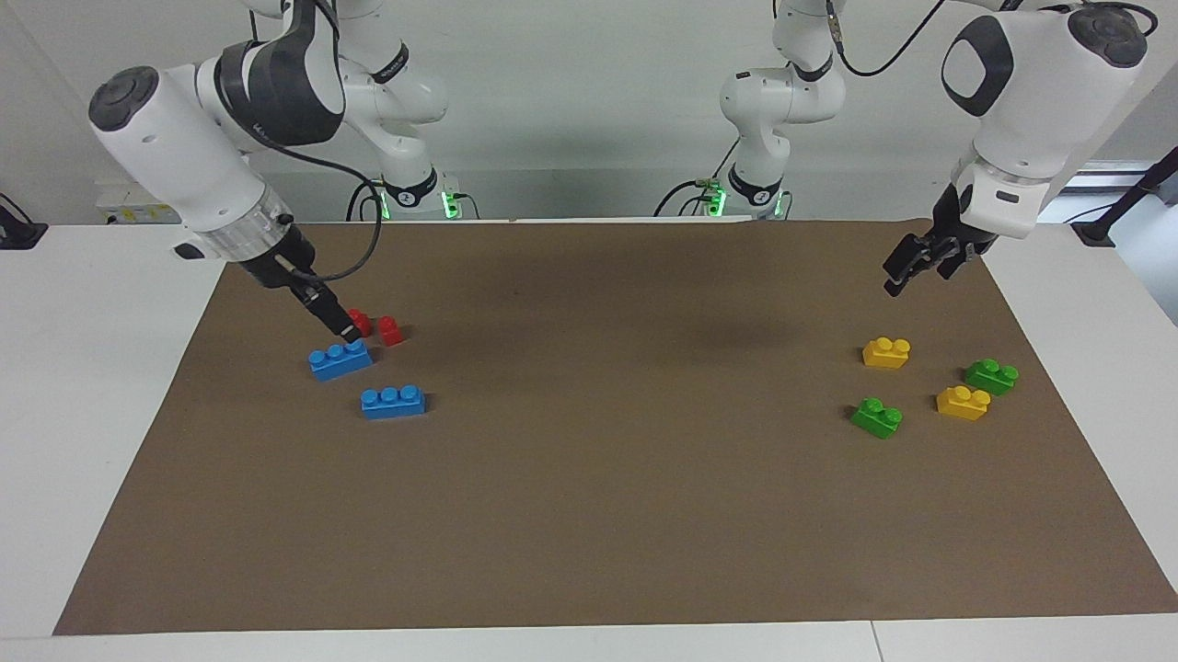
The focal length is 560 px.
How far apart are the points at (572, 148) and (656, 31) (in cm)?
44.1
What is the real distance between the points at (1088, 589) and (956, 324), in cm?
48.1
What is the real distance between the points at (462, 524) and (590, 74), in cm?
130.4
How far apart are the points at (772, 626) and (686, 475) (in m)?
0.240
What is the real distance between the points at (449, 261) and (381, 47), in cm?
40.5
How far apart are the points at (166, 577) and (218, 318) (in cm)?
47.1
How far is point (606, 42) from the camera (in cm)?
155.7
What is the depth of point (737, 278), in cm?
116.5
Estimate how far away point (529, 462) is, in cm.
92.1
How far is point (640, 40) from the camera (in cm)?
155.5
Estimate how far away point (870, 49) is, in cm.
160.8
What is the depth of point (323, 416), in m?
0.964
